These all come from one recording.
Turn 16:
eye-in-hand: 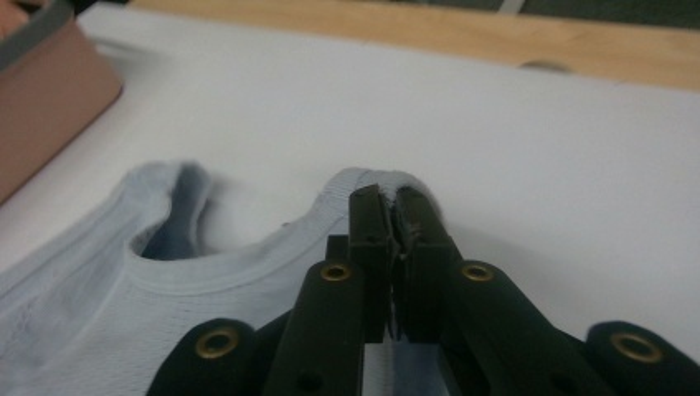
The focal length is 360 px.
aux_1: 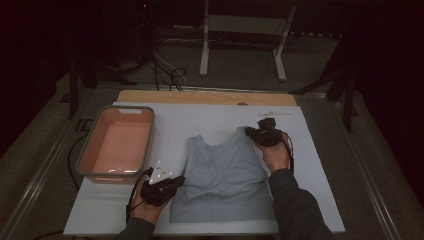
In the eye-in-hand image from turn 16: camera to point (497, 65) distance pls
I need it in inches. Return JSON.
{"estimate_in": 11.0}

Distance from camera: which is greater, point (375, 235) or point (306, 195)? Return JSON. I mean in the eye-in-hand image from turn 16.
{"estimate": "point (306, 195)"}

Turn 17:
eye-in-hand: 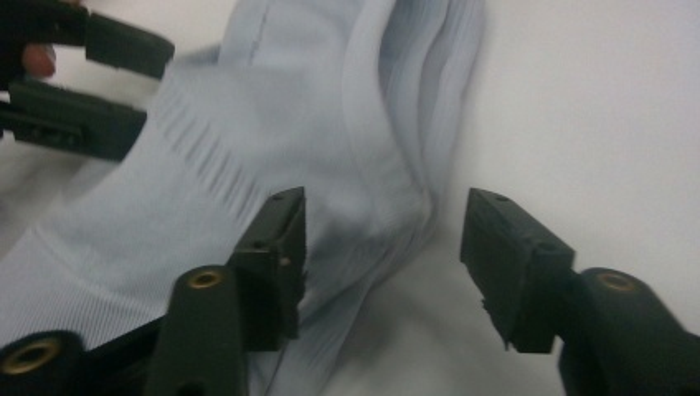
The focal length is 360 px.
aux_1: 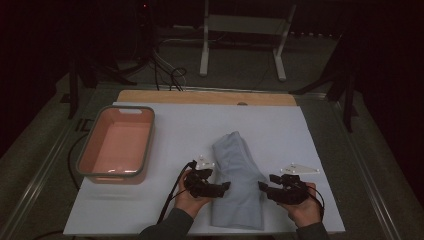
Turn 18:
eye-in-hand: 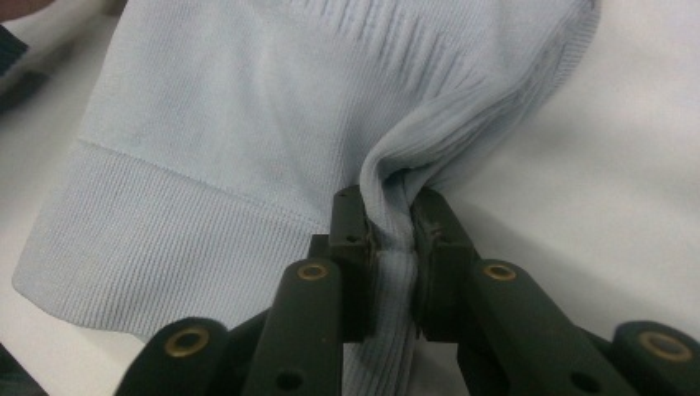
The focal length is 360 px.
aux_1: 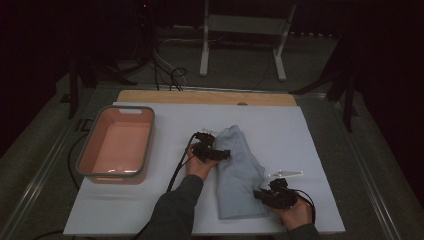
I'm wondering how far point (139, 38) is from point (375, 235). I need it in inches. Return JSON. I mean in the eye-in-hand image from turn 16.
{"estimate_in": 17.4}

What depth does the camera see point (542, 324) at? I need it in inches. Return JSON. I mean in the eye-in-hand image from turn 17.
{"estimate_in": 2.9}

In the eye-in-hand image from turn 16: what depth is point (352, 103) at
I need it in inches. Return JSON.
{"estimate_in": 11.2}

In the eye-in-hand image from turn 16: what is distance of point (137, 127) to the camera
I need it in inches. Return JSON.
{"estimate_in": 12.4}

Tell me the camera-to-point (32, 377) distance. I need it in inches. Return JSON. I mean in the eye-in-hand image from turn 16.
{"estimate_in": 7.0}

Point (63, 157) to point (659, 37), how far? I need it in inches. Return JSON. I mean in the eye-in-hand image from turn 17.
{"estimate_in": 14.4}

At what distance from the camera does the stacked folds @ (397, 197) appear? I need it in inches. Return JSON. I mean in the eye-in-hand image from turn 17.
{"estimate_in": 5.7}

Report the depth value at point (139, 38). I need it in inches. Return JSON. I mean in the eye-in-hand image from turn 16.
{"estimate_in": 15.8}

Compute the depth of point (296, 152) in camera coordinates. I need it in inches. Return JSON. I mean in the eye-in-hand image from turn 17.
{"estimate_in": 6.3}

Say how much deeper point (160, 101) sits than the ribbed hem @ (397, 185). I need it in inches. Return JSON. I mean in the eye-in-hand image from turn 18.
{"estimate_in": 1.7}

